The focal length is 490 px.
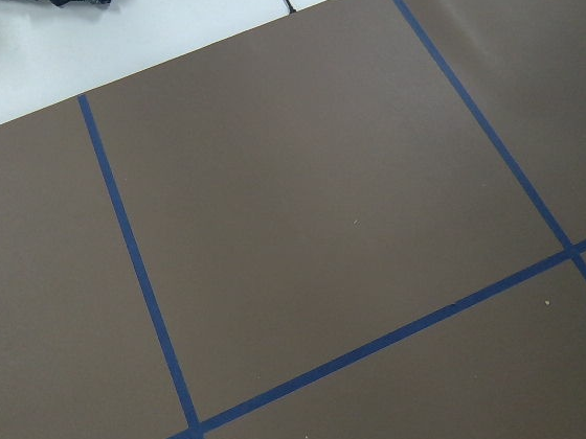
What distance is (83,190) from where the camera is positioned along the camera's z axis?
0.54m

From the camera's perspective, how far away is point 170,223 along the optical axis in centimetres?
51.7

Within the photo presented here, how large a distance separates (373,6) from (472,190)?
0.27m

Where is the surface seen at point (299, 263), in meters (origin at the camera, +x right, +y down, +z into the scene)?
(0.007, 0.045, 0.495)

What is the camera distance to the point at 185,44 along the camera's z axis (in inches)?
28.77

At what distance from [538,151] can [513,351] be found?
221 millimetres

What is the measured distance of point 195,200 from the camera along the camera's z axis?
0.53 meters

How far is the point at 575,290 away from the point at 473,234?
10.9 cm

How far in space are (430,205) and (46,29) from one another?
642 millimetres

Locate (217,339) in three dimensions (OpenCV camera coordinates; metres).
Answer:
(-0.074, 0.117, 0.472)

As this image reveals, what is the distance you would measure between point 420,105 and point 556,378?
31.5 centimetres

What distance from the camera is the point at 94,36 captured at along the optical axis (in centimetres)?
74.4

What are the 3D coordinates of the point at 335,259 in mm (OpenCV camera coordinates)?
(43, 41, 495)

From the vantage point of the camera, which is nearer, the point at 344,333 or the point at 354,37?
the point at 344,333

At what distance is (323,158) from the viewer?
537mm

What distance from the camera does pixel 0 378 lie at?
0.47 meters

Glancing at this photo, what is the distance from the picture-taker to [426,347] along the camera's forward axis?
1.513 ft

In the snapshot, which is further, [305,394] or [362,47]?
[362,47]

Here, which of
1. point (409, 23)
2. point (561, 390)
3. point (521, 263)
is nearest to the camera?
point (561, 390)

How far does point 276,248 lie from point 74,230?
217 millimetres

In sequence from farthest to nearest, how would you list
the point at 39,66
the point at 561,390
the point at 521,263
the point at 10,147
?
1. the point at 39,66
2. the point at 10,147
3. the point at 521,263
4. the point at 561,390

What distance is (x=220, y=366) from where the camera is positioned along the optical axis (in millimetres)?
463

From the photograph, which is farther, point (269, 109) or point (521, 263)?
point (269, 109)
